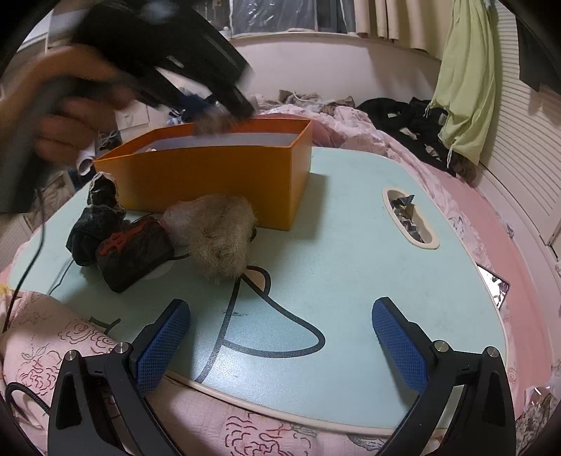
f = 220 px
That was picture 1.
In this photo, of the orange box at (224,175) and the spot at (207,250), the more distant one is the orange box at (224,175).
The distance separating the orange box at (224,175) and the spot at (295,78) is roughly 129.6 centimeters.
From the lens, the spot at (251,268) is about 14.1 centimeters away.
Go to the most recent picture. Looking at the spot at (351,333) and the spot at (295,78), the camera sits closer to the spot at (351,333).
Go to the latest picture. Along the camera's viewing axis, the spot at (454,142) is 59.3 centimeters out.
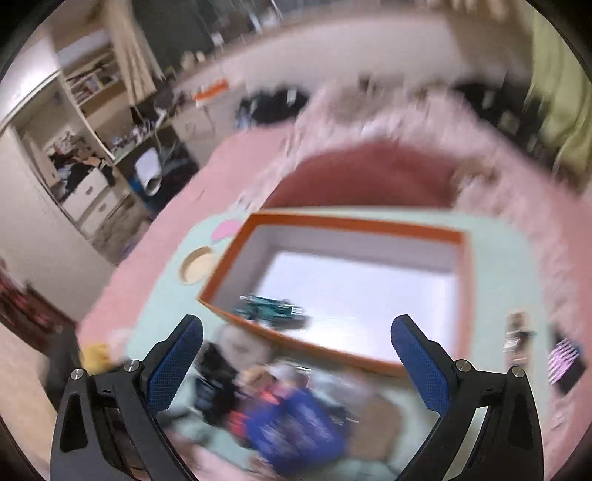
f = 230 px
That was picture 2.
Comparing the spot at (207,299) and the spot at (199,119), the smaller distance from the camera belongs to the spot at (207,299).
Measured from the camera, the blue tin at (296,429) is 12.6 centimeters away.
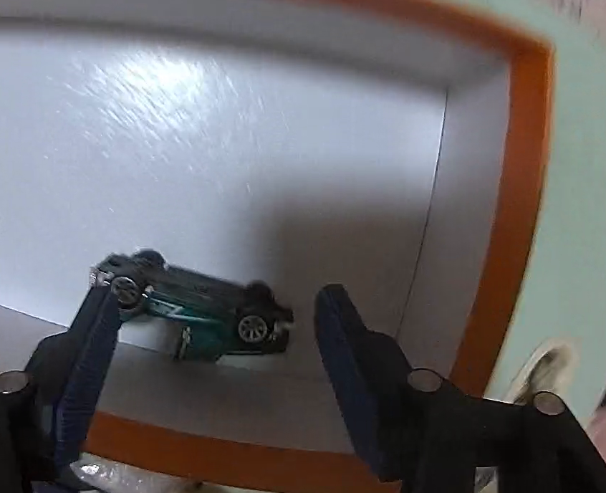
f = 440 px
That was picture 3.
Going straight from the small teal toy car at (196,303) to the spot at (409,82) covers 12.8 centimeters.
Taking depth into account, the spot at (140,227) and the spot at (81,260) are 3.3 centimeters apart.
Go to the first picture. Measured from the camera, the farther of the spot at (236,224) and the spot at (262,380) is the spot at (236,224).
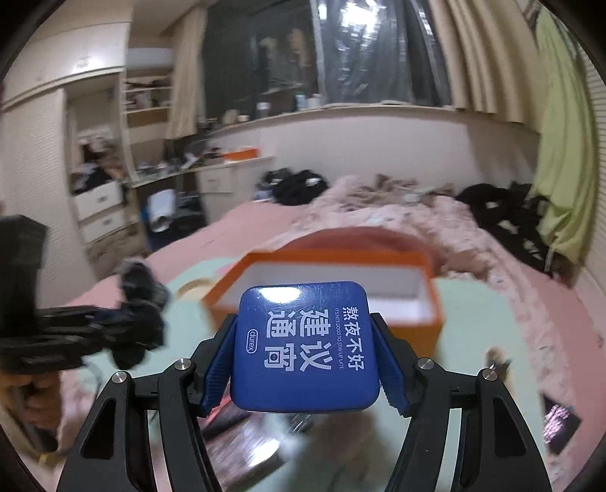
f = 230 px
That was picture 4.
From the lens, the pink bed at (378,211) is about 60.0 centimeters away.
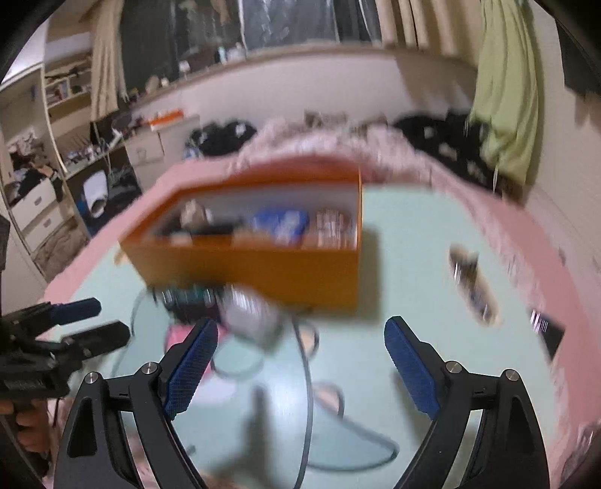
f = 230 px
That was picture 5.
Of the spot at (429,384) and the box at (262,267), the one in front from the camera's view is the spot at (429,384).
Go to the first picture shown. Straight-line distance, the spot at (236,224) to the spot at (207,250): 2.3 centimeters.
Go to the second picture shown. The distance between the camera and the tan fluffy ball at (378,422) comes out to 13.8 centimeters.
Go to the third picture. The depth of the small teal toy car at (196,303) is 17.2 centimeters.
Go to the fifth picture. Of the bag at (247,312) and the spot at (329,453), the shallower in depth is the spot at (329,453).
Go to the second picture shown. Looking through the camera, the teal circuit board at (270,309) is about 22.8 centimeters away.
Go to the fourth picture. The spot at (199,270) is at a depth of 44.6 centimeters.
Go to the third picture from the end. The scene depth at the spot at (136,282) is 16.6 centimeters.
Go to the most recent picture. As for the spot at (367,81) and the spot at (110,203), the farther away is the spot at (110,203).
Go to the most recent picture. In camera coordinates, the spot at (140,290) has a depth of 22.7 centimeters.
